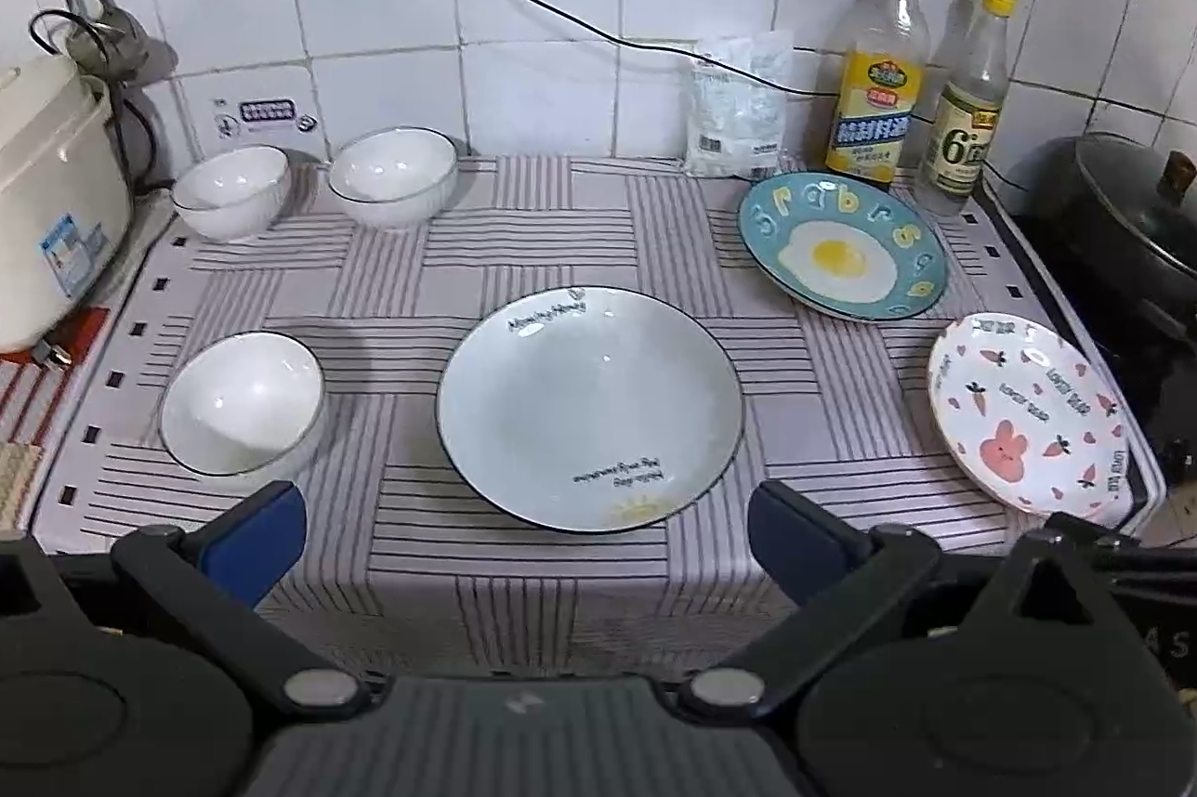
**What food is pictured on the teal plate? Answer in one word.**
Egg

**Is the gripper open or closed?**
It is open.

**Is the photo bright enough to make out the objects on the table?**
Yes, the scene is lit well enough to see the objects clearly.

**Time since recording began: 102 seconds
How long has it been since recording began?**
102 seconds

**How broad is the white plate at x=590, y=407?**
201 millimeters

